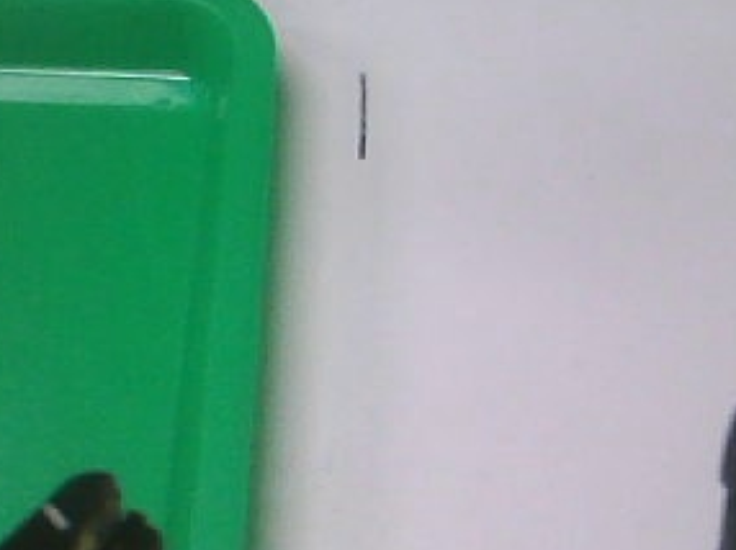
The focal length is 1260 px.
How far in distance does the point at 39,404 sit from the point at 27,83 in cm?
12.1

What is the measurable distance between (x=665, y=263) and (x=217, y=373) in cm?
15.4

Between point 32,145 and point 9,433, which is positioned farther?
point 32,145

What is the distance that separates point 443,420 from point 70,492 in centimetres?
27.6

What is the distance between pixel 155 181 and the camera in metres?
0.42

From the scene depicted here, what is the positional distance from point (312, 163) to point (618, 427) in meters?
0.13

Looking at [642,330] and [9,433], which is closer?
[9,433]

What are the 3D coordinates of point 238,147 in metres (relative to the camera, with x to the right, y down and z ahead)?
(-0.040, -0.040, 0.394)

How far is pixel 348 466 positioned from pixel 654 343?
0.10m

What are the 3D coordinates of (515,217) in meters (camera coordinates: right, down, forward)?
(0.049, -0.019, 0.418)

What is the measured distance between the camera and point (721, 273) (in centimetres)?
40.9

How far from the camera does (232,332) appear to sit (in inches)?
14.14

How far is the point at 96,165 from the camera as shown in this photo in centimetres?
41.7

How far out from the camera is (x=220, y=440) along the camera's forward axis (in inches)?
13.43

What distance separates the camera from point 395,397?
15.00 inches

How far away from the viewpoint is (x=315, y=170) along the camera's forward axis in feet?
1.39

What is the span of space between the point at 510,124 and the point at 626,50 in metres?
0.06

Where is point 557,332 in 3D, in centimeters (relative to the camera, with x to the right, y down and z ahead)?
(5.9, 1.8, 39.6)

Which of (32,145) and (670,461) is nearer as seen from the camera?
(670,461)

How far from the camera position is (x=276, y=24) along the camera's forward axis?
1.500 feet

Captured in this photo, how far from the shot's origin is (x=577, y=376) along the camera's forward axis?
0.39m
